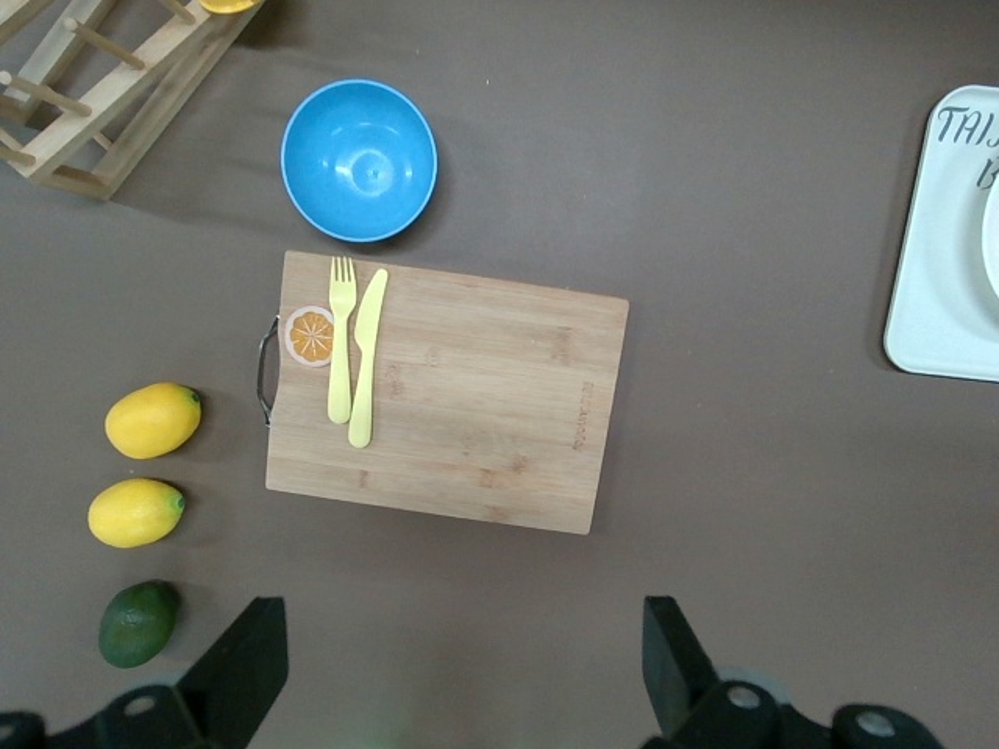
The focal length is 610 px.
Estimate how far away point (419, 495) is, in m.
0.600
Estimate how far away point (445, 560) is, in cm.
62.4
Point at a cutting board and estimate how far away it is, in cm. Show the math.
Location: (497, 370)
Endpoints: (278, 370), (609, 417)
Span in the image = √((609 − 278)² + (417 − 370)²) = 334 px
Actual span ≈ 32.2 cm
Depth = focal length × actual span / span in the image = 610 × 32.2 / 334 = 58.8 cm
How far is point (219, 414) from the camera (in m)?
0.603
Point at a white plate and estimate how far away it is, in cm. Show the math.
Location: (942, 331)
Endpoints: (941, 102), (941, 375)
Span in the image = 375 − 102 = 273 px
Actual span ≈ 25.5 cm
Depth = focal length × actual span / span in the image = 610 × 25.5 / 273 = 57.0 cm
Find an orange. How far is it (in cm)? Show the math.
Location: (309, 323)
Endpoints: (309, 306), (309, 365)
Span in the image = 365 − 306 = 59 px
Actual span ≈ 5.6 cm
Depth = focal length × actual span / span in the image = 610 × 5.6 / 59 = 57.9 cm
